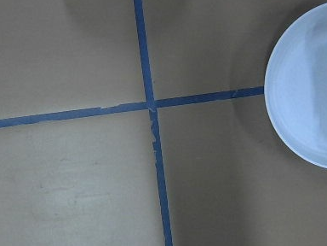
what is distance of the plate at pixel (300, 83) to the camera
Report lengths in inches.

19.6 inches

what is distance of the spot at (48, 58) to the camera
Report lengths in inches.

18.9 inches

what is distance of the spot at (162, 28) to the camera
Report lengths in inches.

19.1 inches

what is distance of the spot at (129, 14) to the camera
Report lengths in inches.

19.0 inches

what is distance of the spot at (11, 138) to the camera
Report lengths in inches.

19.1 inches

